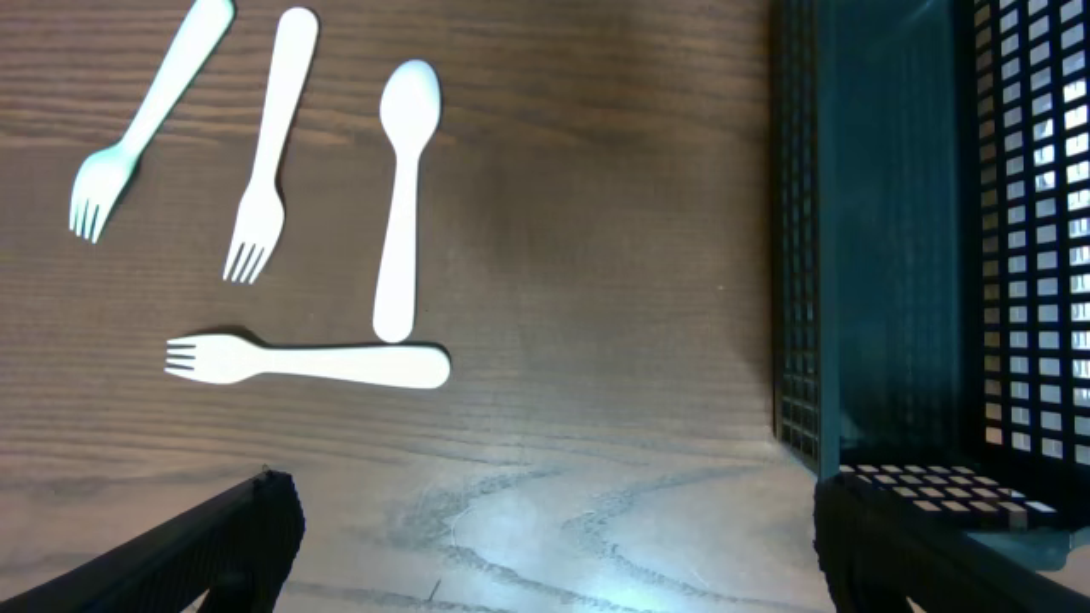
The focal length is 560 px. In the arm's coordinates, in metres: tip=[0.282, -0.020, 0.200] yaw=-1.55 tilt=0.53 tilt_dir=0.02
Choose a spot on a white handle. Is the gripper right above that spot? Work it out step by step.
White handle: pixel (160, 92)
Going straight down, the gripper lands at: (545, 396)
Gap right in the picture ≈ -0.222 m
Gap up in the picture ≈ 0.171 m
Picture right, in the arm's axes = (cos(yaw), sin(yaw)) = (cos(-1.55), sin(-1.55)) = (0.021, -1.000)
Picture up, in the arm's axes = (-sin(yaw), cos(yaw)) = (1.000, 0.021)
Move = gap right · picture right + gap up · picture up = -0.222 · (0.021, -1.000) + 0.171 · (1.000, 0.021) = (0.166, 0.226) m
Target = tip + move = (0.282, -0.020) + (0.166, 0.226) = (0.448, 0.206) m
Length of the move = √(0.166² + 0.226²) = 0.280 m
Lined up (within 0.02 m)? 0.280 ≥ 0.02, so no
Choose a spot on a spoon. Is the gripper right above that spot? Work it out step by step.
Spoon: pixel (411, 104)
Going straight down, the gripper lands at: (545, 396)
Gap right in the picture ≈ -0.078 m
Gap up in the picture ≈ 0.164 m
Picture right, in the arm's axes = (cos(yaw), sin(yaw)) = (cos(-1.55), sin(-1.55)) = (0.021, -1.000)
Picture up, in the arm's axes = (-sin(yaw), cos(yaw)) = (1.000, 0.021)
Move = gap right · picture right + gap up · picture up = -0.078 · (0.021, -1.000) + 0.164 · (1.000, 0.021) = (0.162, 0.081) m
Target = tip + move = (0.282, -0.020) + (0.162, 0.081) = (0.444, 0.061) m
Length of the move = √(0.162² + 0.081²) = 0.181 m
Lined up (within 0.02 m)? 0.181 ≥ 0.02, so no
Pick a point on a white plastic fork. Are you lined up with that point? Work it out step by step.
White plastic fork: pixel (210, 358)
Going straight down, the gripper lands at: (545, 396)
Gap right in the picture ≈ -0.187 m
Gap up in the picture ≈ 0.019 m
Picture right, in the arm's axes = (cos(yaw), sin(yaw)) = (cos(-1.55), sin(-1.55)) = (0.021, -1.000)
Picture up, in the arm's axes = (-sin(yaw), cos(yaw)) = (1.000, 0.021)
Move = gap right · picture right + gap up · picture up = -0.187 · (0.021, -1.000) + 0.019 · (1.000, 0.021) = (0.015, 0.187) m
Target = tip + move = (0.282, -0.020) + (0.015, 0.187) = (0.297, 0.167) m
Length of the move = √(0.015² + 0.187²) = 0.188 m
Lined up (within 0.02 m)? 0.188 ≥ 0.02, so no
